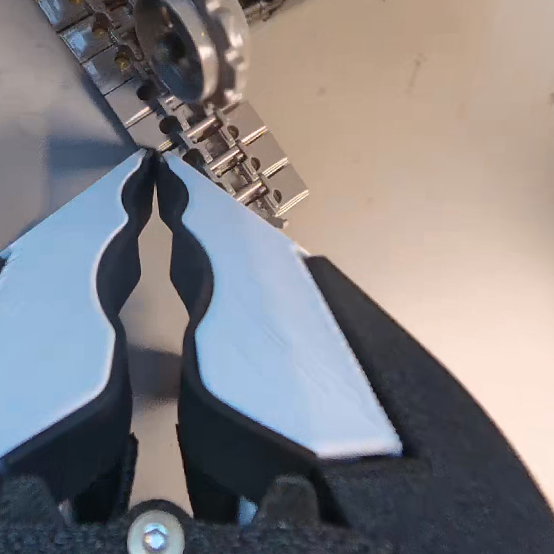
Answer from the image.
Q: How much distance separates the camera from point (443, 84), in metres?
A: Roughly 0.188m.
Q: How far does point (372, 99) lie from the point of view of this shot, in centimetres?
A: Point (372, 99) sits about 17.8cm away.
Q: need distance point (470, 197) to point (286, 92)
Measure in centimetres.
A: Around 7.3cm.
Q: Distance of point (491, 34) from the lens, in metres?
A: I'd estimate 0.196m.
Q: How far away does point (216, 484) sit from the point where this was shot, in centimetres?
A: Close to 15.6cm.
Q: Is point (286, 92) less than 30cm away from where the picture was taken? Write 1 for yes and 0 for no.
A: 1
